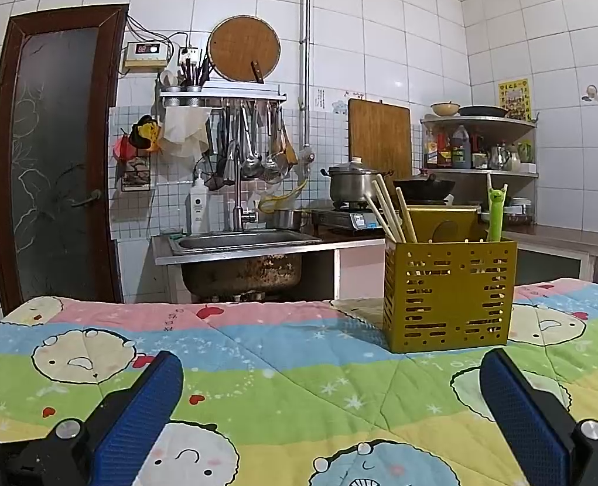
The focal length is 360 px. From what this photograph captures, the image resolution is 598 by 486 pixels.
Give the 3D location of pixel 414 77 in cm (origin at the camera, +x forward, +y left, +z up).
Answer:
(206.2, -71.7, 106.6)

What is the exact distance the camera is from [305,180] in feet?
5.909

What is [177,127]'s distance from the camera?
1.388m

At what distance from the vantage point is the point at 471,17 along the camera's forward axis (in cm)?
213.7

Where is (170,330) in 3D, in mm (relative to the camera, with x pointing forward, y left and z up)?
(455, 173, -115)

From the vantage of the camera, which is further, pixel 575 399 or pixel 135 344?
pixel 135 344

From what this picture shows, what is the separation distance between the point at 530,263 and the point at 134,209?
184.9 cm

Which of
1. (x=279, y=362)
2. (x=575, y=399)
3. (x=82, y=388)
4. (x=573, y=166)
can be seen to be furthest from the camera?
(x=573, y=166)

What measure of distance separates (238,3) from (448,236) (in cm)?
174.2

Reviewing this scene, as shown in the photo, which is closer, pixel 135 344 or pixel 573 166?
pixel 135 344

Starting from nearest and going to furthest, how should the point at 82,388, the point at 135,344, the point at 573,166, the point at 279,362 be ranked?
the point at 82,388 < the point at 279,362 < the point at 135,344 < the point at 573,166

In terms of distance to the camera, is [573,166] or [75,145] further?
[573,166]

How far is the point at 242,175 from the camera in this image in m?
1.593

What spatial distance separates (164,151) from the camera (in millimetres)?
1448

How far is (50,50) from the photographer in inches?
48.90

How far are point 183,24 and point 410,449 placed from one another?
1862 mm

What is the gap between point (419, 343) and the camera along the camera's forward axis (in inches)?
15.53

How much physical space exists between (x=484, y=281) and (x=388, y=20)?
7.091ft

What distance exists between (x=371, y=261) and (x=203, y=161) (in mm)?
869

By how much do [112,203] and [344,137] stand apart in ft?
4.044

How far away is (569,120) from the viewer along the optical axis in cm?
161.0

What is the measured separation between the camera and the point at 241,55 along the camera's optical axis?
1597mm

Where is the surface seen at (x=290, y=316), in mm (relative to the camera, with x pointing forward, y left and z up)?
(497, 12, -102)
